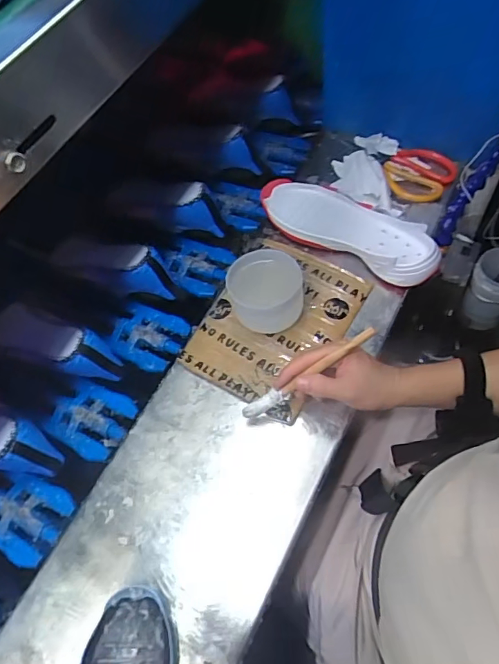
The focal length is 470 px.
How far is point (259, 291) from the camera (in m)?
0.58
